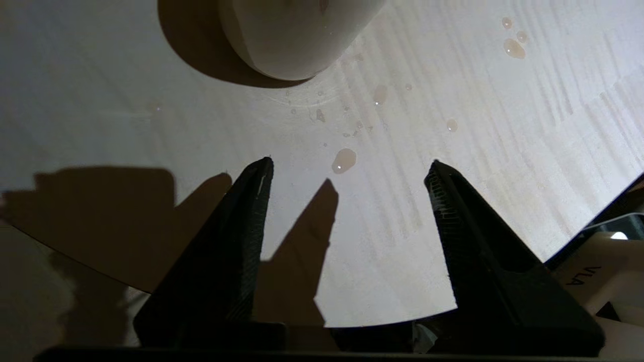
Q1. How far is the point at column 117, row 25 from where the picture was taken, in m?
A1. 0.174m

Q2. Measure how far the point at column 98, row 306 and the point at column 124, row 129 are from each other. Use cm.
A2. 9.0cm

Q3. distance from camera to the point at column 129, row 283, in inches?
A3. 6.4in

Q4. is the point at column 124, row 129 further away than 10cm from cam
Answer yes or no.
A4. Yes

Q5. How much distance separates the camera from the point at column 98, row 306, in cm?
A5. 15.9cm

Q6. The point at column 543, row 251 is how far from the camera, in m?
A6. 0.240m

